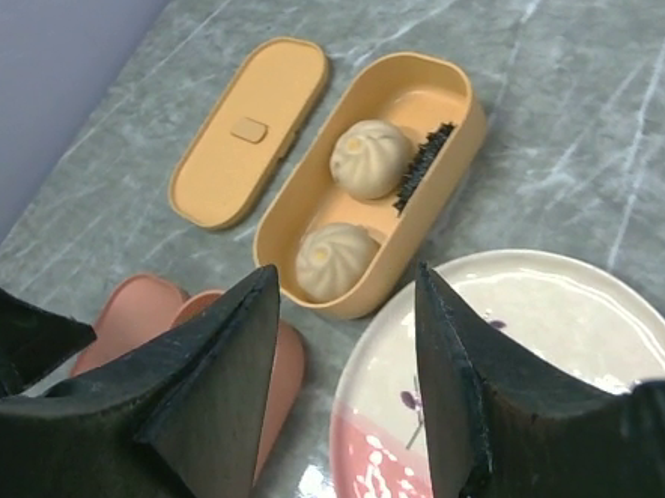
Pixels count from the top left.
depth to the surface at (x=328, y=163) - 44.0 cm
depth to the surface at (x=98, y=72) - 70.1 cm
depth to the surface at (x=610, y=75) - 37.2 cm
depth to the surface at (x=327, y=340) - 41.3 cm
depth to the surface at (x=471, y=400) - 7.0 cm
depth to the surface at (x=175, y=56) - 64.1 cm
